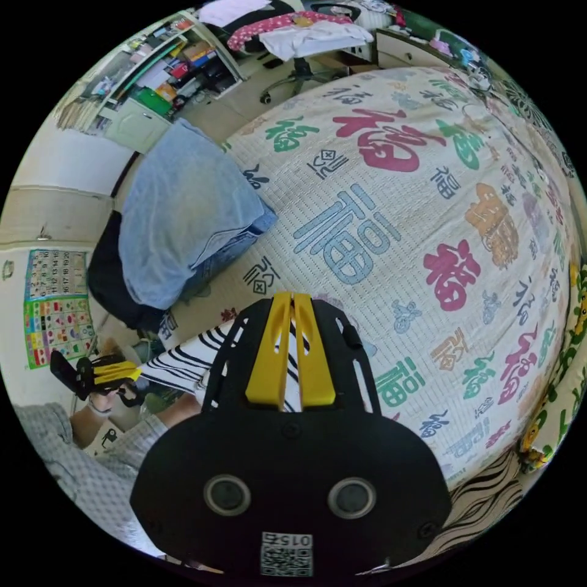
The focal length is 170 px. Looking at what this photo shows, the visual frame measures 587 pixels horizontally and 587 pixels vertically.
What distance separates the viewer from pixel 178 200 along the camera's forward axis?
0.171 meters

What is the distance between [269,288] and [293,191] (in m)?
0.168

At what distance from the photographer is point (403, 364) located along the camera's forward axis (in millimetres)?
239

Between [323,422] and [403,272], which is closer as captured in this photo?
[323,422]

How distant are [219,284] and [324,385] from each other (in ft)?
0.988

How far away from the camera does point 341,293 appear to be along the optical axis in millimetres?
256

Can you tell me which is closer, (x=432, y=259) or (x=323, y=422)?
(x=323, y=422)

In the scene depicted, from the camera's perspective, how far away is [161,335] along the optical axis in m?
0.384

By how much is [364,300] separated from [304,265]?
10.7 centimetres

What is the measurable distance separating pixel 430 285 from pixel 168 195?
40.1 centimetres

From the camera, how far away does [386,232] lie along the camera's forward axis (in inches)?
8.85

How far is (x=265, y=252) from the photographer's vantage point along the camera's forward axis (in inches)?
10.93

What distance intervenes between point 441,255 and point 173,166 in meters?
0.416

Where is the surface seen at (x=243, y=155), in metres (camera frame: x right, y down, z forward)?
(-0.106, -0.287, 0.264)

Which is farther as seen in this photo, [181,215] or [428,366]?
[428,366]

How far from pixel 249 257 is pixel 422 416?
1.474ft

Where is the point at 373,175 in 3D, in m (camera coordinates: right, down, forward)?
(0.122, -0.194, 0.213)

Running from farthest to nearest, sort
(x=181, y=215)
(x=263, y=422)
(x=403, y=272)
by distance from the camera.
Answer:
(x=403, y=272) > (x=181, y=215) > (x=263, y=422)

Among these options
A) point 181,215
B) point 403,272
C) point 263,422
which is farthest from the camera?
point 403,272

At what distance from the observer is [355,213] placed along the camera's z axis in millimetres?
233

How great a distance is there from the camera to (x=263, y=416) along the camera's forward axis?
48 mm

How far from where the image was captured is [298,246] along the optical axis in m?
0.263

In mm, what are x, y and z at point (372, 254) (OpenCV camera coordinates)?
(113, -67, 236)
